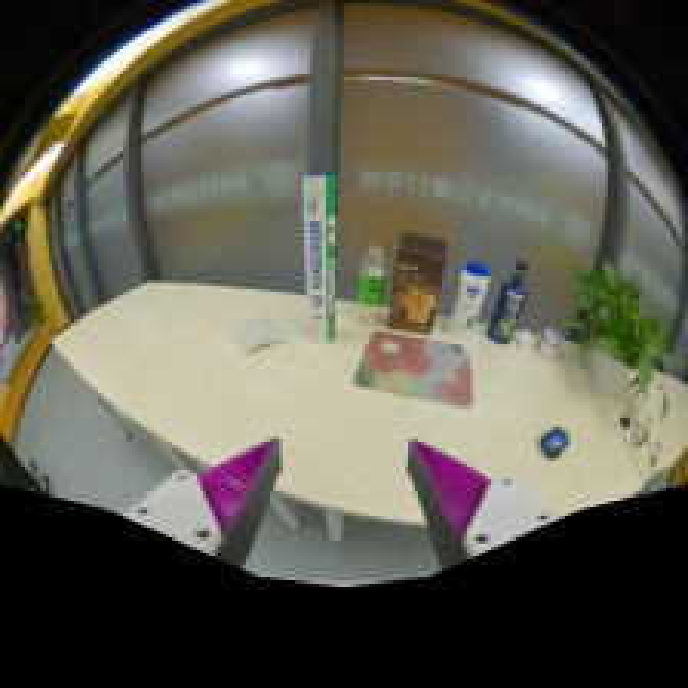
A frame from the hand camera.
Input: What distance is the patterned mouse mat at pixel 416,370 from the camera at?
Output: 580 millimetres from the camera.
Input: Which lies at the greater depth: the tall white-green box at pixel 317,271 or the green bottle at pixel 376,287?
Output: The green bottle is the farther one.
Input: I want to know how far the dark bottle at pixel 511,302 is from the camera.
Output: I'd say 589 millimetres.
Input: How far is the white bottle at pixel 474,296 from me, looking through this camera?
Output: Close to 606 millimetres.
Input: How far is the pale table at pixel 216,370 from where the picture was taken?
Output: Around 570 millimetres.
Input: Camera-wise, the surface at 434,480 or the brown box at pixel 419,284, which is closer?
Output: It looks like the surface at 434,480 is nearer.
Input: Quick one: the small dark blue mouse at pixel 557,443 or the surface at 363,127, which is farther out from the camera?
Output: The surface at 363,127, by depth.
